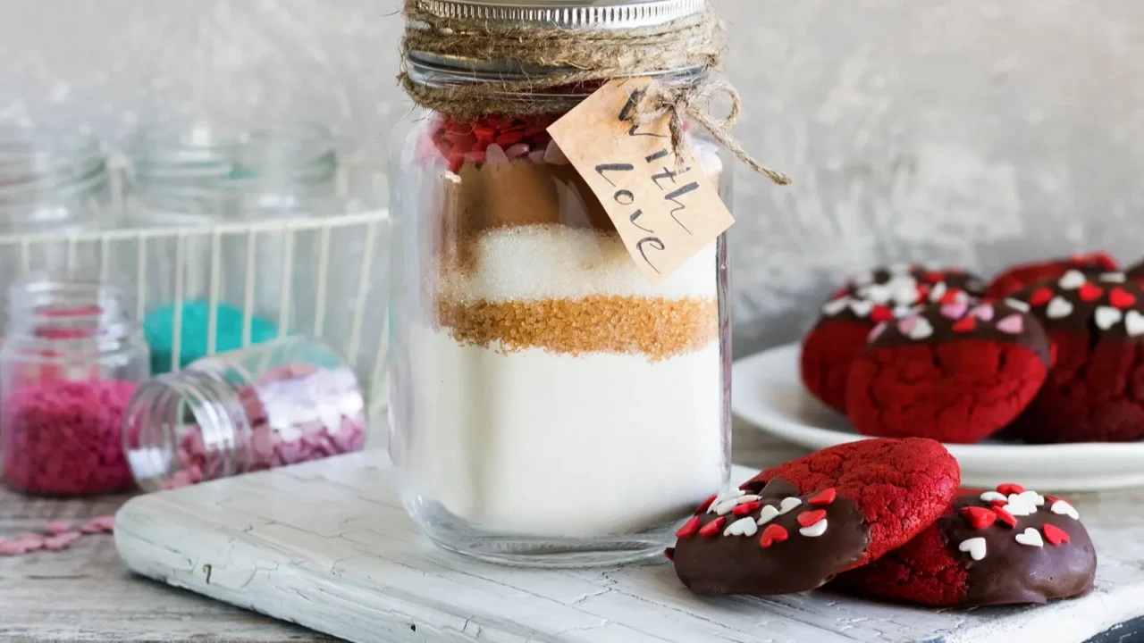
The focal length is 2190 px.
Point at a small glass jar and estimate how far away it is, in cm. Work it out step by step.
Position in the image: (244, 414)
Opposite edges: (125, 442), (360, 389)
Size in the image = sqrt((360 - 125)^2 + (442 - 389)^2) = 241 px
True size: about 7.4 cm
Depth = focal length * true size / size in the image = 2190 * 7.4 / 241 = 67.2 cm
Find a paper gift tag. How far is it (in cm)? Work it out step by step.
Position in the image: (642, 179)
Opposite edges: (587, 98), (694, 254)
Size in the image = sqrt((694 - 587)^2 + (254 - 98)^2) = 189 px
True size: about 4.5 cm
Depth = focal length * true size / size in the image = 2190 * 4.5 / 189 = 52.1 cm
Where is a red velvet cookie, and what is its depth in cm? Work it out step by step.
Position in the image: (988, 556)
Opposite edges: (834, 581), (1088, 538)
Size in the image = sqrt((1088 - 834)^2 + (581 - 538)^2) = 258 px
True size: about 6.0 cm
Depth = focal length * true size / size in the image = 2190 * 6.0 / 258 = 50.9 cm
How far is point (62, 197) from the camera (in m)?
0.75
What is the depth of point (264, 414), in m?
0.67
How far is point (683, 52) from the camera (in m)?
0.53
